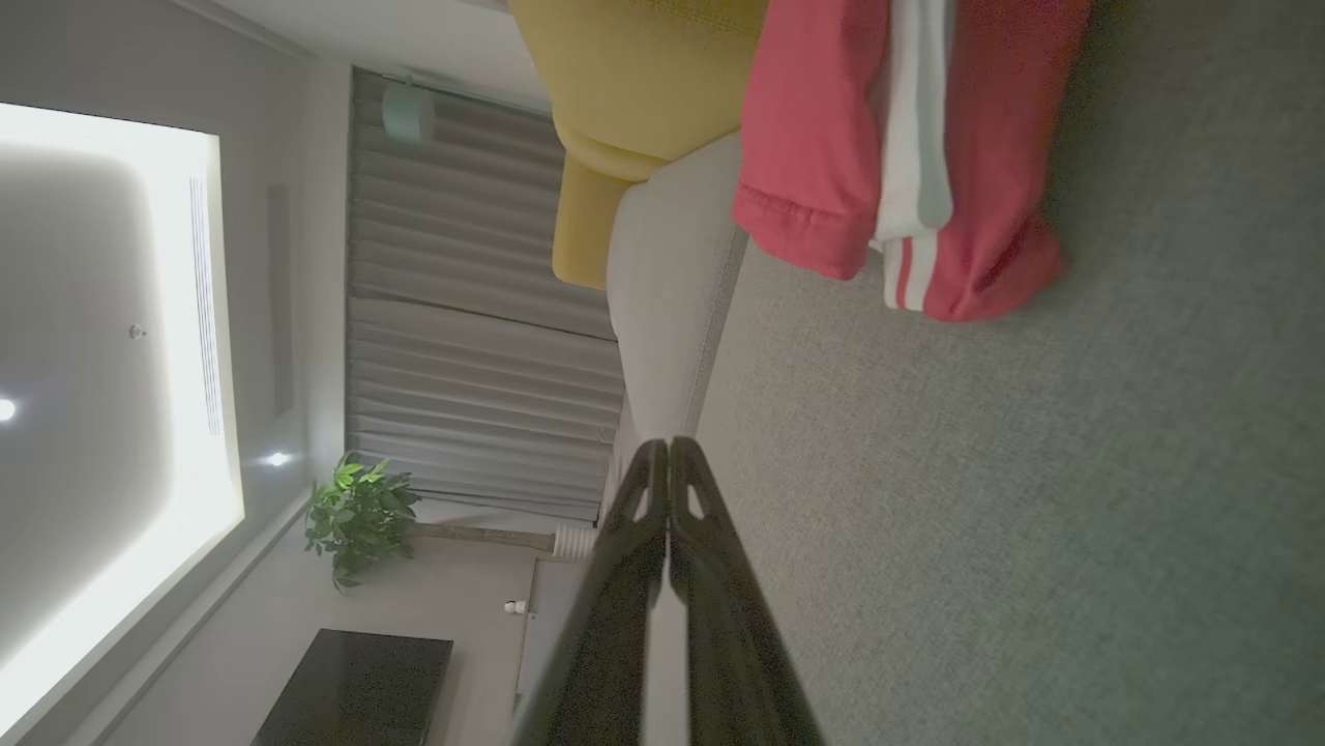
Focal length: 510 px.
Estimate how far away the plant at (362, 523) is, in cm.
345.2
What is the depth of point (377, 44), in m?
2.387
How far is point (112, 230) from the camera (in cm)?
207.3
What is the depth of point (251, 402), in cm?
321.3
